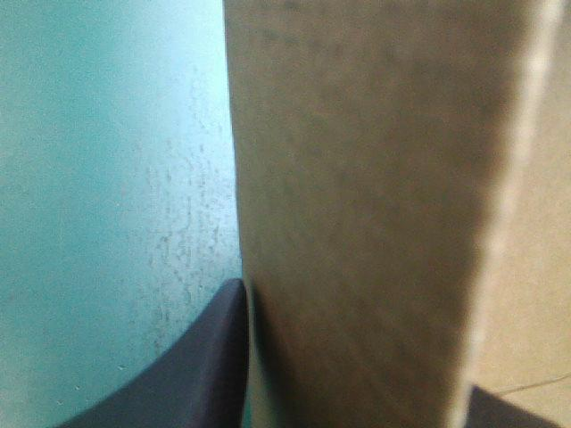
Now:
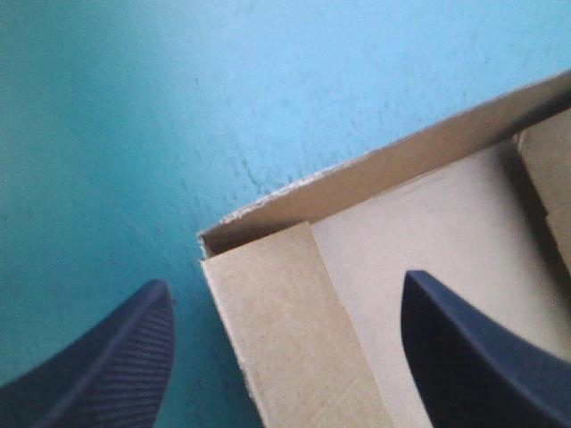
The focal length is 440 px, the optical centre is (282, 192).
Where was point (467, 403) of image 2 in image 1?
on the gripper
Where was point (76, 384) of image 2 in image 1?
on the gripper
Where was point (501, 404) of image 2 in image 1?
on the gripper
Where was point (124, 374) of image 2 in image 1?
on the gripper
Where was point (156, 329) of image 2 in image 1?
on the gripper
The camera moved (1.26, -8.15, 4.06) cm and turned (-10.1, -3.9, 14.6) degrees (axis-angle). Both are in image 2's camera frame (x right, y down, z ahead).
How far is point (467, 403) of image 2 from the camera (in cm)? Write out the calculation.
Match in image 1: it moves with the camera, so can't triangulate
Depth ≈ 8.3 cm
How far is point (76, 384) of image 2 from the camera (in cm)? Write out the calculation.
Match in image 1: it moves with the camera, so can't triangulate
Depth ≈ 7.2 cm
